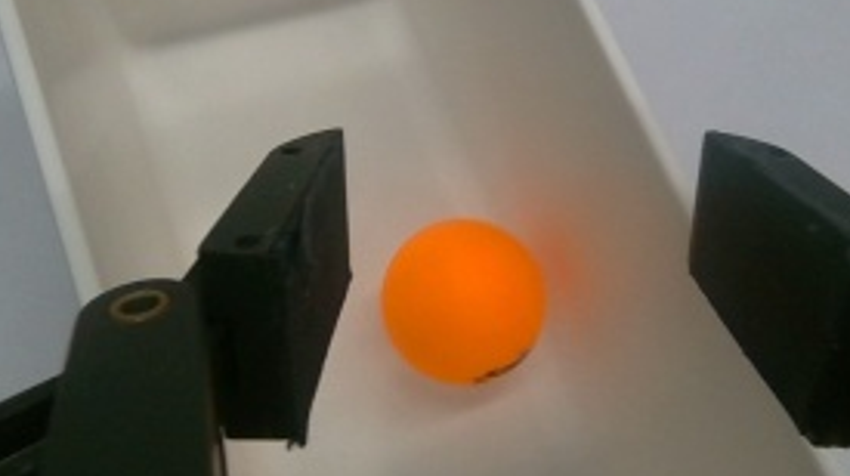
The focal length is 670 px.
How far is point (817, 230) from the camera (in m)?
0.074
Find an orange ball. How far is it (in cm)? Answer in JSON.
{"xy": [465, 282], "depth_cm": 16.6}
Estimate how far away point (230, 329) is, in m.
0.071
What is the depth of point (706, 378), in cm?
13.1
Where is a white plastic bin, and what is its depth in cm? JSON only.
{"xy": [248, 10], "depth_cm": 21.0}
